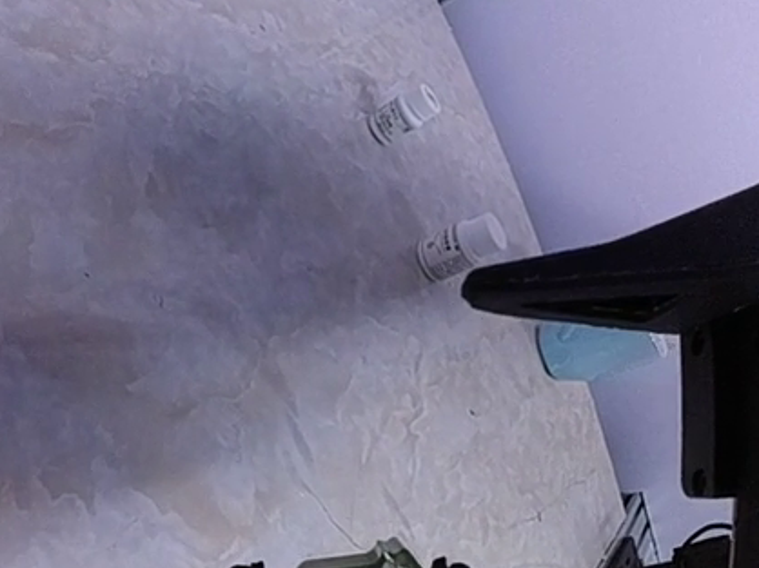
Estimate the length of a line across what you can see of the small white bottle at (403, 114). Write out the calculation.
Real span ≈ 5.6 cm
Edge pixels: (372, 135), (433, 95)
Span in pixels = sqrt((433 - 372)^2 + (135 - 95)^2) = 73 px
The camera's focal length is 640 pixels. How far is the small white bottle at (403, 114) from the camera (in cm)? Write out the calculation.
Distance = focal length * real span / span in pixels = 640 * 5.6 / 73 = 49.1 cm
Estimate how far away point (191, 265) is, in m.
0.289
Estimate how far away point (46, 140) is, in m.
0.247
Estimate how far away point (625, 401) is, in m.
0.729
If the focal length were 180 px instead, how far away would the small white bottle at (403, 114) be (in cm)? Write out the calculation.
Distance = focal length * real span / span in pixels = 180 * 5.6 / 73 = 13.8 cm
